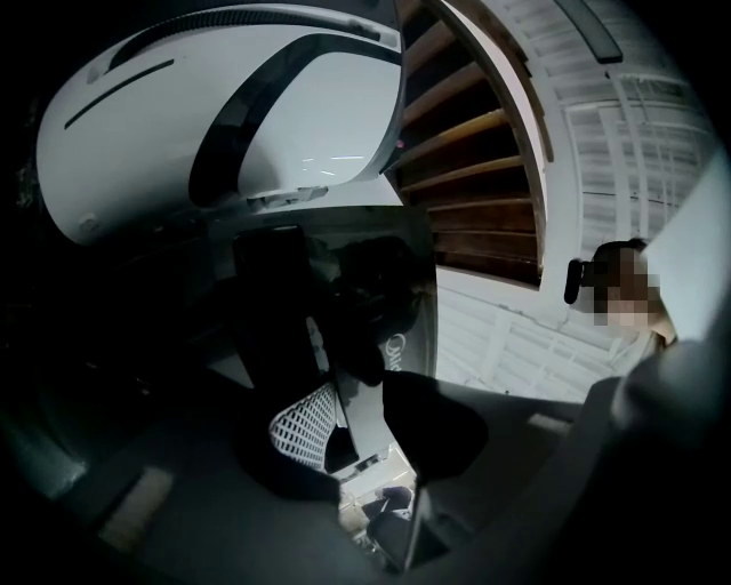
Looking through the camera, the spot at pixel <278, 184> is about 0.3 m away.
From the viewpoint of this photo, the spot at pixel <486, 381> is 1.9 m away.
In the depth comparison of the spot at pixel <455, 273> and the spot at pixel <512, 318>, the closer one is the spot at pixel <512, 318>.
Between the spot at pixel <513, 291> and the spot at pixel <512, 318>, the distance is 0.3 m.
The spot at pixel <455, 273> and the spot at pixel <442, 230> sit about 0.5 m from each other.
